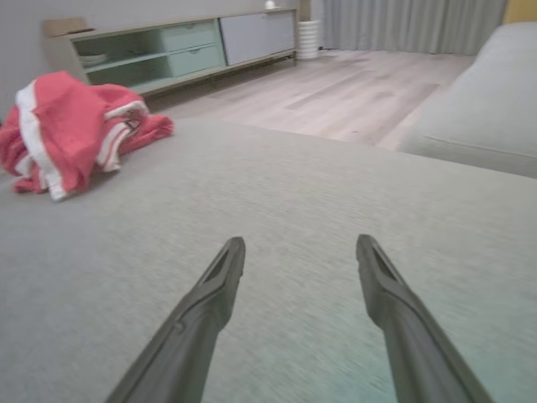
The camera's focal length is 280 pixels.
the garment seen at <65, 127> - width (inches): 7.1
